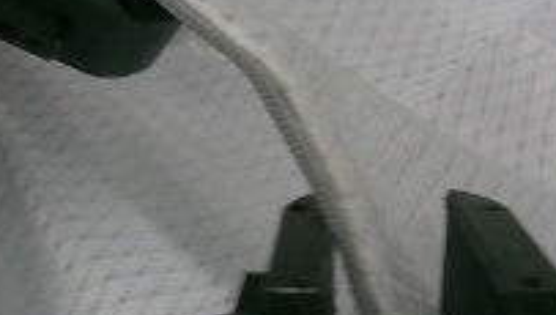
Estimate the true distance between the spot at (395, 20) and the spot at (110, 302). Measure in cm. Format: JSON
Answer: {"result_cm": 11.4}
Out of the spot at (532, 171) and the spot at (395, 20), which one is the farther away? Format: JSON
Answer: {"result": "spot at (395, 20)"}
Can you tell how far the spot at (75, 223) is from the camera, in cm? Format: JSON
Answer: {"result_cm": 14.5}
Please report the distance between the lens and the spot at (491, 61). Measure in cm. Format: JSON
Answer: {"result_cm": 16.7}
